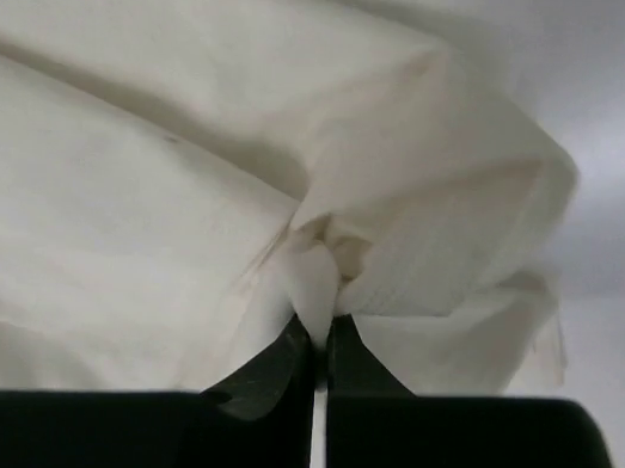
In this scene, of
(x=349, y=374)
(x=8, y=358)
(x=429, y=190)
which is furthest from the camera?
(x=8, y=358)

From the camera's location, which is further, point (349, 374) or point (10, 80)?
point (10, 80)

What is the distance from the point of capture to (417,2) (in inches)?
4.96

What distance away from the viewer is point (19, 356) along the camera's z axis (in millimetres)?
222

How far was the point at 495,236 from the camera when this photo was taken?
0.495 ft

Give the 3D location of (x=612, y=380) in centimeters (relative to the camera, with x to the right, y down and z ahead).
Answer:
(12.5, 6.1, 18.4)

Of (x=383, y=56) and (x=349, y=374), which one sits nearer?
(x=349, y=374)

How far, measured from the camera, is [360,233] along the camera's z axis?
15.6cm

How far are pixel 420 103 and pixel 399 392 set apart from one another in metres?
0.091

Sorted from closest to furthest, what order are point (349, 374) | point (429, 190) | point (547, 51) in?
point (349, 374) → point (547, 51) → point (429, 190)

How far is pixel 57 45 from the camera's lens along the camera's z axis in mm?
150

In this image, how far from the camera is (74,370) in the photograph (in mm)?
224

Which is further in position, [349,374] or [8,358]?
[8,358]

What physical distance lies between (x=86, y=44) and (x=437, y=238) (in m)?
0.124

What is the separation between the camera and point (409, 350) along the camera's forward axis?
0.171 meters

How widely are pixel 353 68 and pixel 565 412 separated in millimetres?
122

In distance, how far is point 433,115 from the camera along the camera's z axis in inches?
5.44

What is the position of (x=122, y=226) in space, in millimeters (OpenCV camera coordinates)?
(-68, -3, 174)

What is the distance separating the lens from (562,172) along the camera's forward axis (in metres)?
0.142

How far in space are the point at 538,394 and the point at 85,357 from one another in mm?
204

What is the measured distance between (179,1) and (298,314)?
94 mm

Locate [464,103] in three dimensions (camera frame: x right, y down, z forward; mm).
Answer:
(44, -38, 136)
